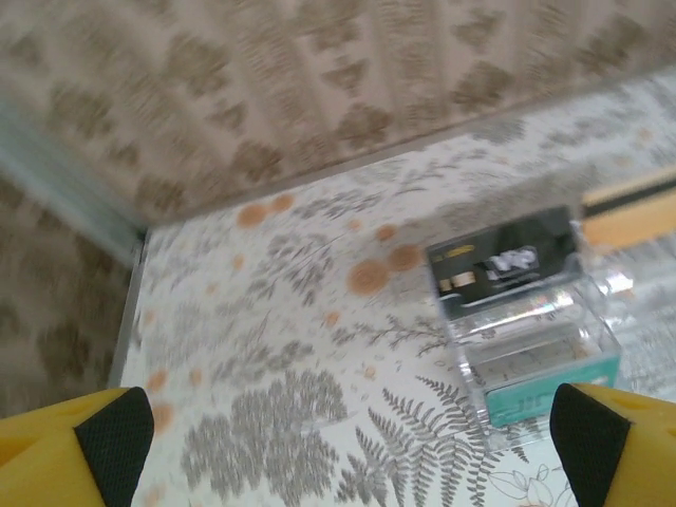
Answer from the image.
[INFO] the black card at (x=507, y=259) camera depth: 11 inches
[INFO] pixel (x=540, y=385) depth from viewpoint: 10 inches
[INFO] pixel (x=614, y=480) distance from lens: 3 inches
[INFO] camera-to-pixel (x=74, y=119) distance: 18 inches
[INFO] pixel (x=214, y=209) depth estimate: 21 inches
